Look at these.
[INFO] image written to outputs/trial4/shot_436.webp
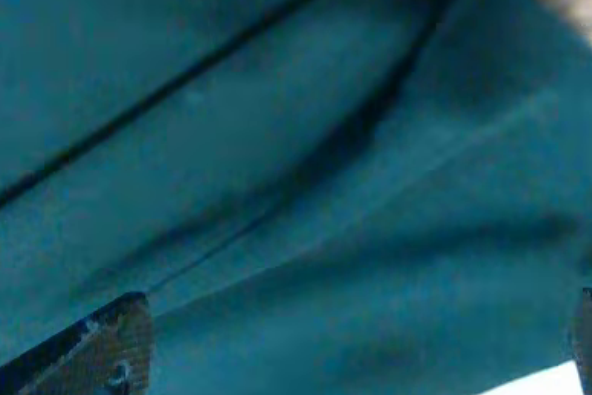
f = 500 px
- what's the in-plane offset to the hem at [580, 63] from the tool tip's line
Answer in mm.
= right 65 and up 34
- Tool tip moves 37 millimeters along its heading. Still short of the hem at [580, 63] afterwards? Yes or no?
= Yes
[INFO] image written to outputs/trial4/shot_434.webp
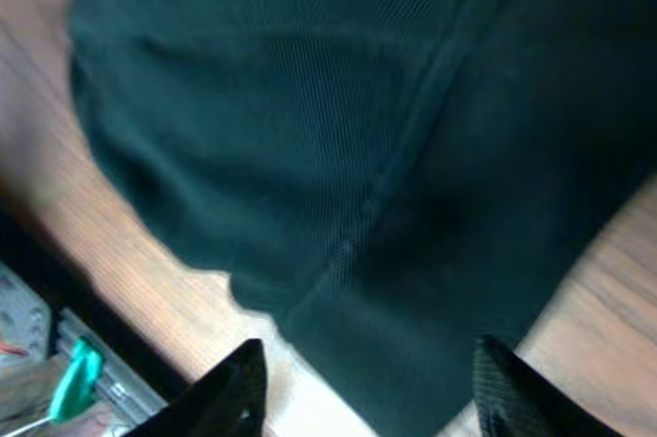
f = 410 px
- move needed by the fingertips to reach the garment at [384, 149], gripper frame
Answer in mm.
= right 6, up 30 and forward 87
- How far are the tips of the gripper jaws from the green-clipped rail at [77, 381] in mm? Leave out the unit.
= 289
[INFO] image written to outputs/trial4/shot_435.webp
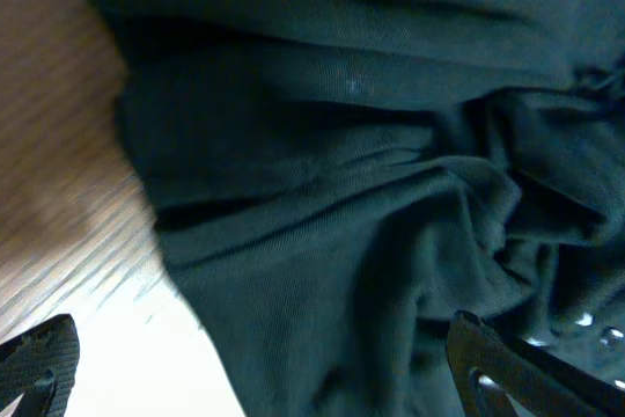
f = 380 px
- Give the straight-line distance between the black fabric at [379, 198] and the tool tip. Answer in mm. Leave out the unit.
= 94
